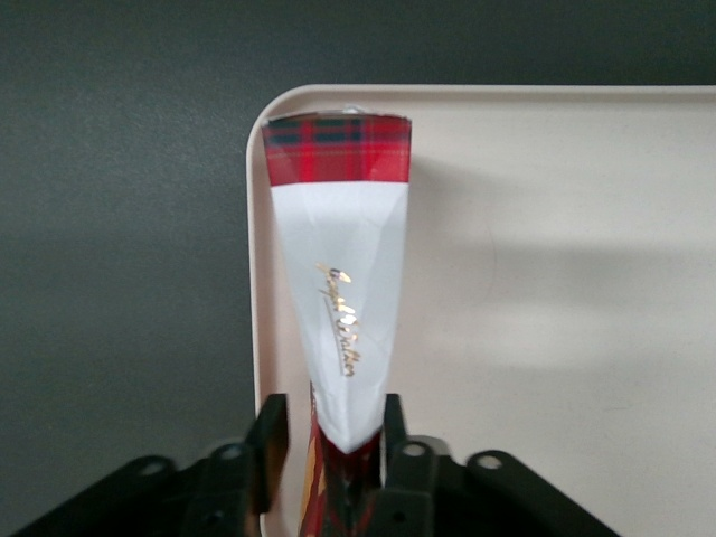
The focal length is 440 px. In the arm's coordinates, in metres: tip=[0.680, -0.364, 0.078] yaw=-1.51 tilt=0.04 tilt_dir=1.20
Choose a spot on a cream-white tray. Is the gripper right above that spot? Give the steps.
Cream-white tray: at (559, 279)
Going straight down, the gripper lands at: (329, 413)
Offset right in the picture ≈ 0.112 m
Offset up in the picture ≈ 0.039 m
Picture right, in the arm's axes = (cos(yaw), sin(yaw)) = (cos(-1.51), sin(-1.51)) = (0.061, -0.998)
Picture up, in the arm's axes = (-sin(yaw), cos(yaw)) = (0.998, 0.061)
Move = offset right × picture right + offset up × picture up = 0.112 × (0.061, -0.998) + 0.039 × (0.998, 0.061) = (0.046, -0.109) m
New position = tip + move = (0.680, -0.364) + (0.046, -0.109) = (0.726, -0.473) m
Distance to move = √(0.046² + (-0.109)²) = 0.118 m
Lined up (within 0.02 m)? 0.118 ≥ 0.02, so no
